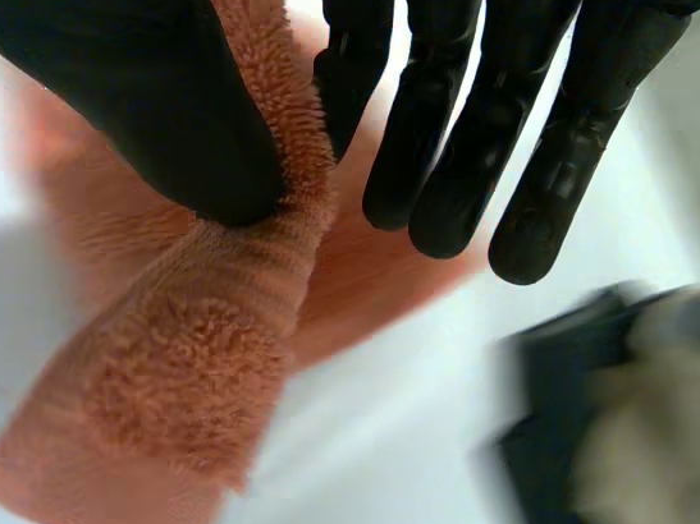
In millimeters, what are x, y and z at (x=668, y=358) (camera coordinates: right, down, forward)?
(146, 44, 224)

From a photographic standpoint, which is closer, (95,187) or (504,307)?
(95,187)

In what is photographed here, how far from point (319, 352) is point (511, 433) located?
0.399 ft

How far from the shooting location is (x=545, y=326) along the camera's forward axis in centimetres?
34.5

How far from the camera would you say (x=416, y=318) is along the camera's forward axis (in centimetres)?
28.3

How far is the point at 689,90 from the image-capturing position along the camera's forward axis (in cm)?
52.7

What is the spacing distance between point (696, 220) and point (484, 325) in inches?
15.84

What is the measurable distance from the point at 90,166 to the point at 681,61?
58.8cm

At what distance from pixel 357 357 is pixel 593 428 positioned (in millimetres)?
129

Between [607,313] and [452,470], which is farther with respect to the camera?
[607,313]

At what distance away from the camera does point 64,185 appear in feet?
0.64

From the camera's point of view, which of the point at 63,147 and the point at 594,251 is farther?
the point at 594,251

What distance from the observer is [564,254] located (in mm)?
394

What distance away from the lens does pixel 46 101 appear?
196 mm

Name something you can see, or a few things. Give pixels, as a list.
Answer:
- towel (195, 352)

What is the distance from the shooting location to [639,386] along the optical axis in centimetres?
23.9

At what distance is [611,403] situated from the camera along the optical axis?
0.829 feet

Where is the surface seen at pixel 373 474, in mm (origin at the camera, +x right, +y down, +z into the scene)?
(11, 103, 241)
